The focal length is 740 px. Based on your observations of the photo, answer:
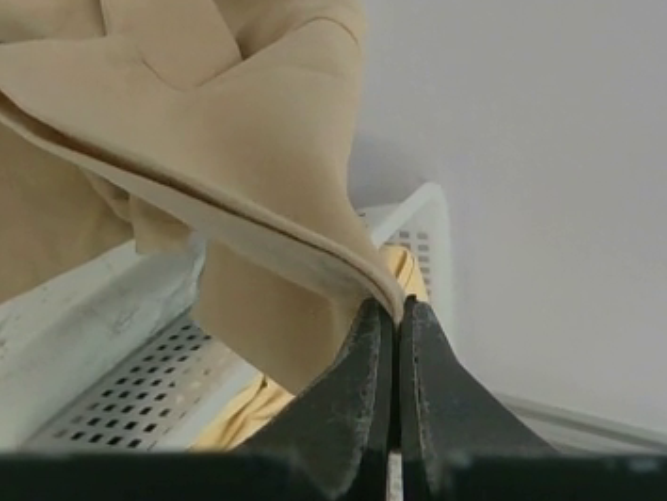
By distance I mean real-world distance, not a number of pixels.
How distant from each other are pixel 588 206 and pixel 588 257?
42 millimetres

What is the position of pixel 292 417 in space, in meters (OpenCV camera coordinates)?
(-0.005, 0.020, 0.091)

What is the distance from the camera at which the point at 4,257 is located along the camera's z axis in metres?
0.362

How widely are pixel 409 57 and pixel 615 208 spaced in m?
0.181

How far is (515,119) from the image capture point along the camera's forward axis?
503 millimetres

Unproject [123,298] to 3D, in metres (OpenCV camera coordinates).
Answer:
(-0.118, 0.027, 0.433)

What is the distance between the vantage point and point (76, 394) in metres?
0.416

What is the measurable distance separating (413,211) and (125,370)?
206 millimetres

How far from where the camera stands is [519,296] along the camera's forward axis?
1.897ft

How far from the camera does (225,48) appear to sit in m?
0.309

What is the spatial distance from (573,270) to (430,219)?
11.4cm

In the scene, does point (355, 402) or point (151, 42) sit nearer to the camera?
point (355, 402)

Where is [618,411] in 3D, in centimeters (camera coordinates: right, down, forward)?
(23.2, 13.1, 58.4)

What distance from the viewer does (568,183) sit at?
50.7 cm

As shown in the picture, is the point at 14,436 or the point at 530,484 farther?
the point at 14,436

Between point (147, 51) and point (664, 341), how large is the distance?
0.420 m

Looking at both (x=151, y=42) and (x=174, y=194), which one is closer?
(x=174, y=194)

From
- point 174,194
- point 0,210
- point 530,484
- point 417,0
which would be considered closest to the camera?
point 530,484

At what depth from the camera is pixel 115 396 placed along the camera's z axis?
0.398m

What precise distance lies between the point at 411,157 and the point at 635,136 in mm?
171

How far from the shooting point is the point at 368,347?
0.116 metres

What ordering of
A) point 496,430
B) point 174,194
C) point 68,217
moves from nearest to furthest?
point 496,430 < point 174,194 < point 68,217

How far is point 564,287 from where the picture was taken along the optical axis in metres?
0.552
